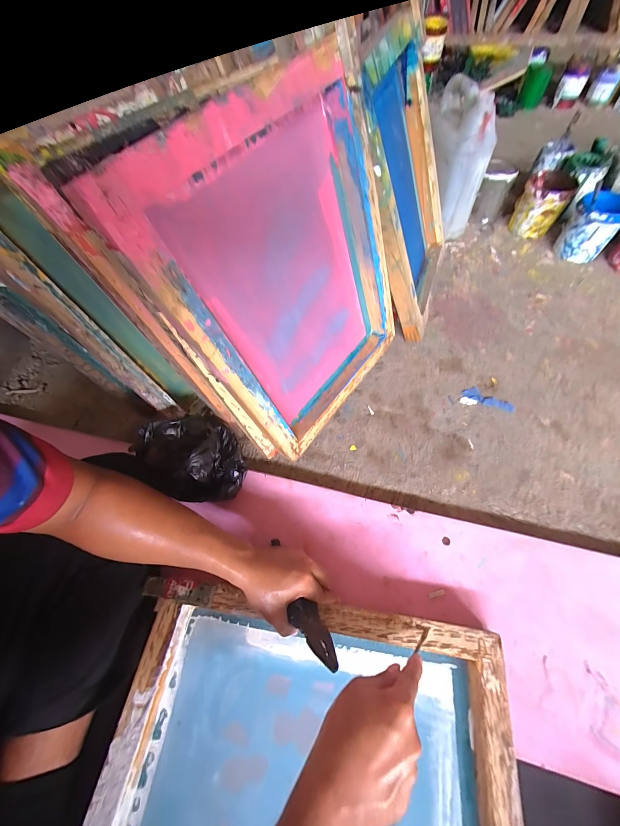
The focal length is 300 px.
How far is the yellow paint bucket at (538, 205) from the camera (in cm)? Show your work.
Edges: (563, 170), (517, 237)
Real size ≈ 23.9 cm
Apparent size = sqrt((563 - 517)^2 + (237 - 170)^2) = 81 px
Depth = focal length * real size / apparent size = 300 * 23.9 / 81 = 88.5 cm
